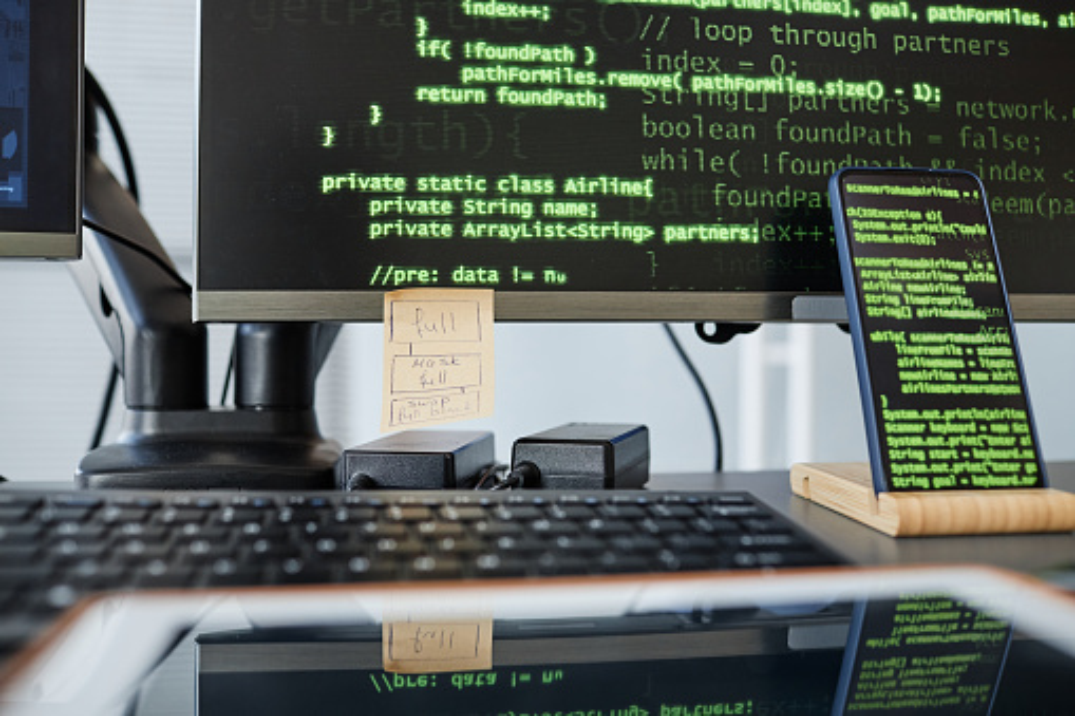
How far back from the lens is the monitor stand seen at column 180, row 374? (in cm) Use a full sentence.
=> The monitor stand seen at column 180, row 374 has a depth from the camera of 86.5 cm.
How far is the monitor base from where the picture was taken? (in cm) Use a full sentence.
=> Along the camera's viewing axis, the monitor base is 83.4 cm out.
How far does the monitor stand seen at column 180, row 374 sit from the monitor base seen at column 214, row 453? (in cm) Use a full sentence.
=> The straight-line distance between the monitor base seen at column 214, row 453 and the monitor stand seen at column 180, row 374 is 7.2 cm.
